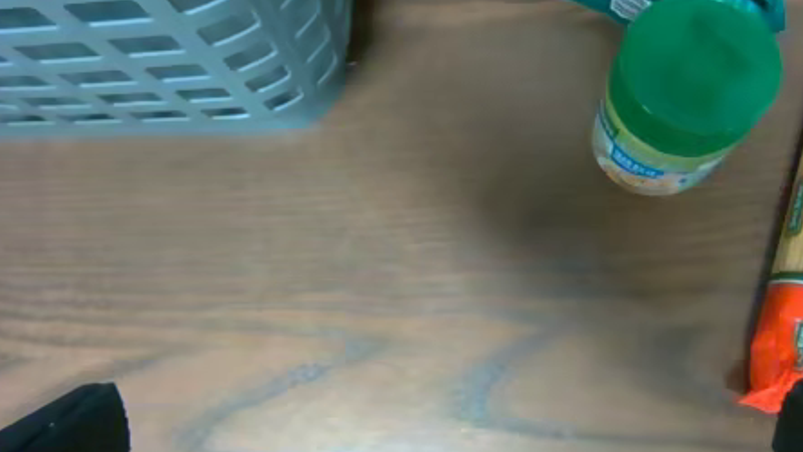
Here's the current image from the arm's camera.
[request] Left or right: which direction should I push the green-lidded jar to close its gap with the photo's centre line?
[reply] left
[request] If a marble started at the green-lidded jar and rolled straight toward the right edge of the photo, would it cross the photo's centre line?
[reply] no
